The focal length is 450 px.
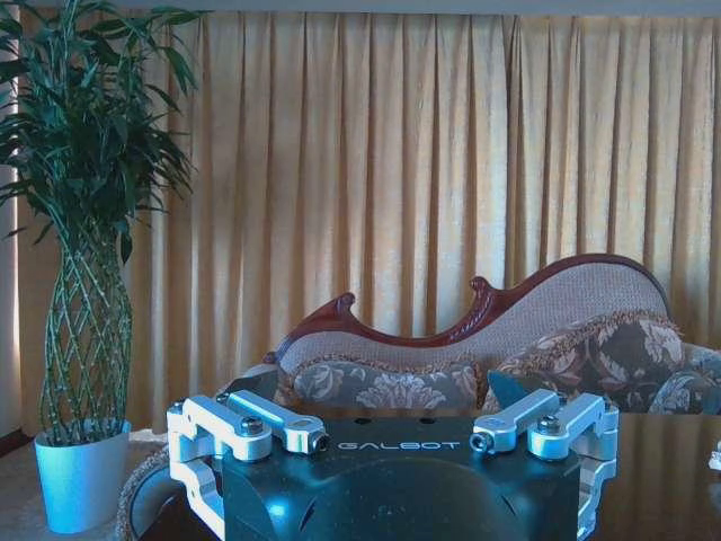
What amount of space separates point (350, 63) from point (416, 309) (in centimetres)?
136.5

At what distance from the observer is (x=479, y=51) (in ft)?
7.72

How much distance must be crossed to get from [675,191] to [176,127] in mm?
2728

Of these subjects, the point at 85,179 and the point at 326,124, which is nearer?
the point at 85,179

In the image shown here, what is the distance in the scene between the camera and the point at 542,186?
2407 mm

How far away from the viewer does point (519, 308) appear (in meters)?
1.86

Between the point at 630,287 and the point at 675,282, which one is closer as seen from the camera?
the point at 630,287

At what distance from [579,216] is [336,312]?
1.49 meters

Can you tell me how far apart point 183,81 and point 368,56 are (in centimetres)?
96.4

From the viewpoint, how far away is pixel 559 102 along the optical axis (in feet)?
7.86

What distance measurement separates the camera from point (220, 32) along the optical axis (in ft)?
7.74

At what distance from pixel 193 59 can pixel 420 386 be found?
2.06m

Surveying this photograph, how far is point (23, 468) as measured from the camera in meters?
2.14

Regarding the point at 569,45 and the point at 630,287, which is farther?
the point at 569,45

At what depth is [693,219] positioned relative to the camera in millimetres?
2403

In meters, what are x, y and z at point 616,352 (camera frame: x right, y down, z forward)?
(0.908, 0.274, 1.579)

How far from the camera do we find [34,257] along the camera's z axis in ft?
7.78

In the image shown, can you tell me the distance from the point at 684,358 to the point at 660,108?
152.4cm

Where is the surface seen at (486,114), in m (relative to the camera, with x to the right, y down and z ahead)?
(0.657, -0.862, 2.361)

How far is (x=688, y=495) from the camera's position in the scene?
454 mm

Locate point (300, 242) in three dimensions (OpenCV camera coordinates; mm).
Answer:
(-340, -179, 2410)
